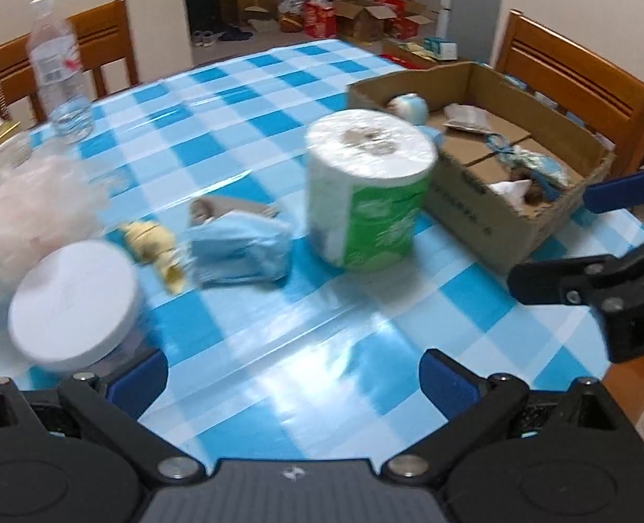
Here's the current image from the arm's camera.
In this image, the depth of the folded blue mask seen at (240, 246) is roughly 29.6 centimetres.
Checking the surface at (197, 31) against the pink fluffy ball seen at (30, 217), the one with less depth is the pink fluffy ball seen at (30, 217).
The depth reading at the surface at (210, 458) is 21.8 centimetres.
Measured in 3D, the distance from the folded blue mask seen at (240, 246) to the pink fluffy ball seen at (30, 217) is 16.2 centimetres.
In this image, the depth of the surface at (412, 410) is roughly 24.7 centimetres.
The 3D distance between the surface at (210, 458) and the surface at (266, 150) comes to 33.6 centimetres.
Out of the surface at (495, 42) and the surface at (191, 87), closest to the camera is the surface at (191, 87).
